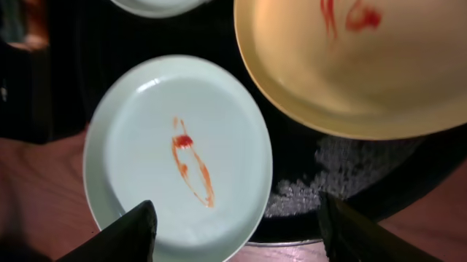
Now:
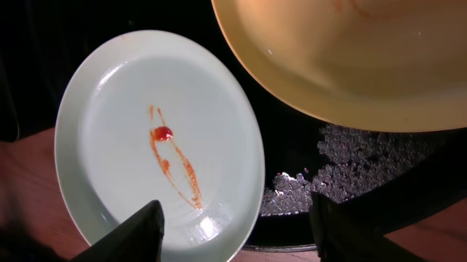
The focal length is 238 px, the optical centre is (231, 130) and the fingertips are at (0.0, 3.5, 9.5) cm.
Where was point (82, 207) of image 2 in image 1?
[102, 205]
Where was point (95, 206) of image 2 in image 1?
[112, 204]
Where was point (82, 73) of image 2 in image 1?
[118, 87]
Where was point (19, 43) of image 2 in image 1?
[65, 59]
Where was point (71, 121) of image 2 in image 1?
[102, 127]
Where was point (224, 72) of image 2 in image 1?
[242, 93]
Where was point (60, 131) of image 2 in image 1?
[92, 134]
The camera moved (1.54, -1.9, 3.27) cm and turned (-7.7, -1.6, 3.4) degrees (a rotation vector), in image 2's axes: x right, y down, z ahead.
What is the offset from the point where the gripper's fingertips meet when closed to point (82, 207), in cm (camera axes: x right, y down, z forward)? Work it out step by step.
Match in image 1: (102, 205)
Lens distortion: small
With the camera's turn undone = (102, 205) rotated by (7.7, 1.6, -3.4) degrees = (118, 177)
Shift in x = 118 - 82 = 36 px
Pixels from centre = 118 - 231 = -113 px
Depth = (focal length · move right - pixels from centre · move ahead) / shift = (238 · 1.54 - (-113) · 3.27) / 36 = (366.52 - (-369.51)) / 36 = 736.03 / 36 = 20.4 cm
Right of the camera ≈ -12.9 cm
Down from the camera ≈ 6.8 cm
From the fingertips = (right, down, depth) - fingertips = (-12.9, 6.8, 20.4) - (0.0, 3.5, 9.5) = (-12.9, 3.3, 10.9) cm
Between the fingers? no
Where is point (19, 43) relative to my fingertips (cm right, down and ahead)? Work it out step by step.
Match in image 1: (65, 59)
Lens distortion: small
With the camera's turn undone = (65, 59) rotated by (7.7, 1.6, -3.4) degrees = (62, 35)
Shift in x = 62 - 19 = 43 px
Pixels from centre = 62 - 231 = -169 px
Depth = (focal length · move right - pixels from centre · move ahead) / shift = (238 · 1.54 - (-169) · 3.27) / 43 = (366.52 - (-552.63)) / 43 = 919.15 / 43 = 21.4 cm
Right of the camera ≈ -19.3 cm
Down from the camera ≈ -7.9 cm
From the fingertips = (right, down, depth) - fingertips = (-19.3, -7.9, 21.4) - (0.0, 3.5, 9.5) = (-19.3, -11.4, 11.9) cm
Between the fingers? no
